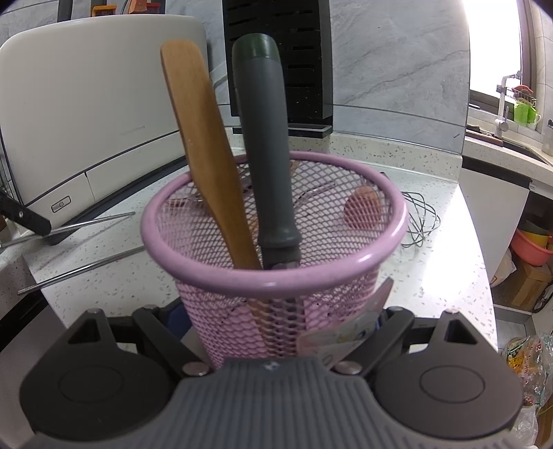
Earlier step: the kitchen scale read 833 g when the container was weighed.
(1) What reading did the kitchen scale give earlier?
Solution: 833 g
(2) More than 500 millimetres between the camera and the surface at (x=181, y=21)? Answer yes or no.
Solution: No
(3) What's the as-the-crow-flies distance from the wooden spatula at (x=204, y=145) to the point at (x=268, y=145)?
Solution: 25 millimetres
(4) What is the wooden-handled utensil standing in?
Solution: A pink mesh basket
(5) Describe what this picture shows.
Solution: A black gripper is in front of a pink mesh basket holding a wooden utensil and a dark-handled one, with a speckled kitchen counter behind it.
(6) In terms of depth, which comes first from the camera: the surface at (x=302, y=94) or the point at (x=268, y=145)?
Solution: The point at (x=268, y=145)
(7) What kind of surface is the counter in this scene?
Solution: It is a pale, speckled, stone-like countertop.
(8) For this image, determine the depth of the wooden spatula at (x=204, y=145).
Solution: 92 millimetres
